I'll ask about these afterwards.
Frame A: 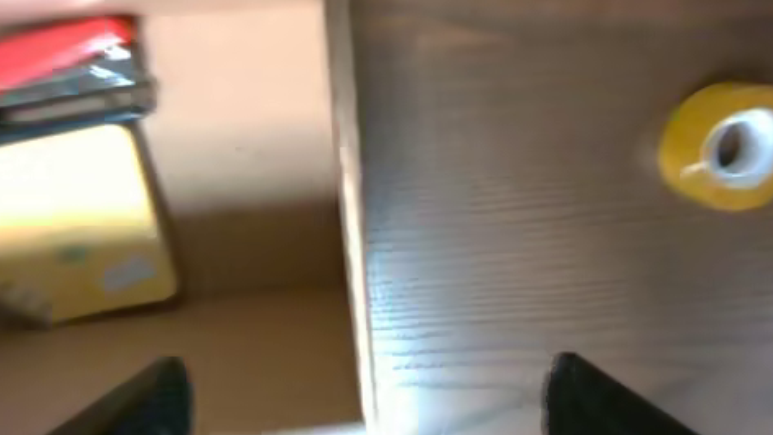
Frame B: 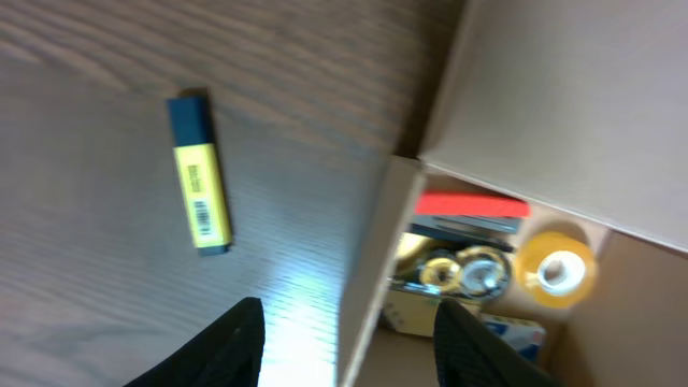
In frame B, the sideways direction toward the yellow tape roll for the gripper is right.
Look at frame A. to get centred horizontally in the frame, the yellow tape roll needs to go left.
